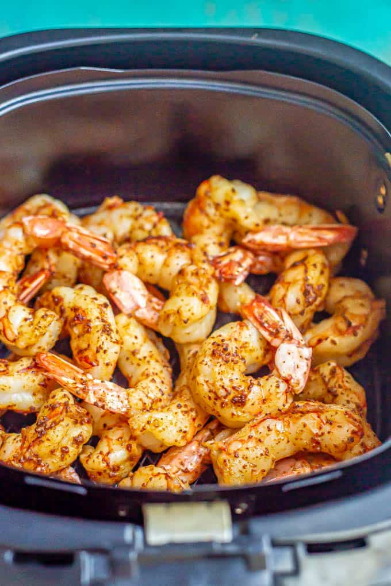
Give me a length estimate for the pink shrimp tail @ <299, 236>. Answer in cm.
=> 5.0
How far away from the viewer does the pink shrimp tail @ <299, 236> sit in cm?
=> 42.0
